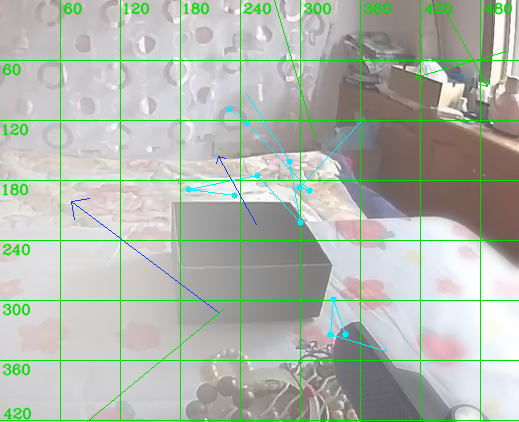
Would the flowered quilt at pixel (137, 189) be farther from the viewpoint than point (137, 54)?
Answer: no
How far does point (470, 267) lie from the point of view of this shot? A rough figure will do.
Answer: 0.5 metres
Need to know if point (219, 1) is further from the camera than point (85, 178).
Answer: yes
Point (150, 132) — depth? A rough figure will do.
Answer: 2.1 metres
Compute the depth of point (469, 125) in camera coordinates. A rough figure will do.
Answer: 1.6 metres
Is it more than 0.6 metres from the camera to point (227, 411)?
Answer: no
